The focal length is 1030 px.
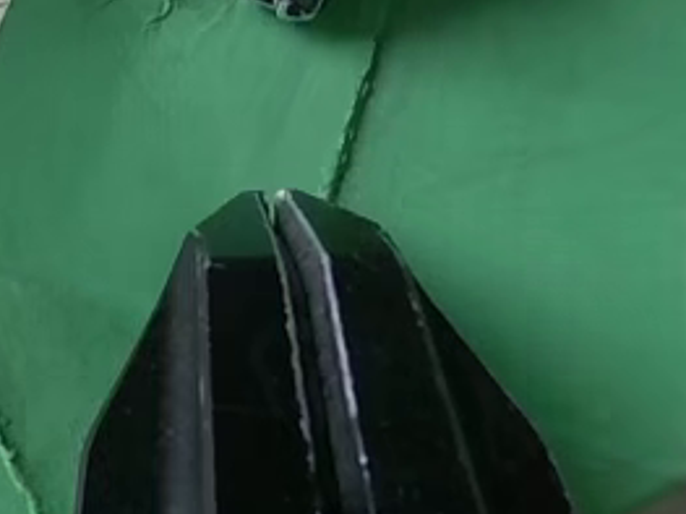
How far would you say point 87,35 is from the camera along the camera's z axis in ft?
0.360

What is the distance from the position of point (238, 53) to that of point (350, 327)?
50 mm

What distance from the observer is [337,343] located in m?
0.070

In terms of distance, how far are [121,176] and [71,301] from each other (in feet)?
0.048

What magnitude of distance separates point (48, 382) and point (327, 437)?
3.8cm

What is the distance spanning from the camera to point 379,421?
0.214 ft

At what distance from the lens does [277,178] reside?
0.347ft

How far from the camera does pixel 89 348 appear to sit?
96 mm

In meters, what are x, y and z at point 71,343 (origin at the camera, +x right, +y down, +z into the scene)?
(-0.026, 0.008, 0.096)

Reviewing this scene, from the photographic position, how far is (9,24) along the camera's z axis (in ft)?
0.356

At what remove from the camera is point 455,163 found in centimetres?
11.0

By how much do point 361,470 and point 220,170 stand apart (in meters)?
0.050

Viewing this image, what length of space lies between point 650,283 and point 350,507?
0.178ft

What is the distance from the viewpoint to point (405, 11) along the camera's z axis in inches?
4.55

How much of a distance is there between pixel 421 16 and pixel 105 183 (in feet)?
0.132

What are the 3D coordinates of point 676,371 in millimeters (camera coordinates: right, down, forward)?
(31, 11, 103)

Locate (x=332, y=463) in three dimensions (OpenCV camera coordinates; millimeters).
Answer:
(-1, 12, 65)

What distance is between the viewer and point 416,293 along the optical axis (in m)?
0.079
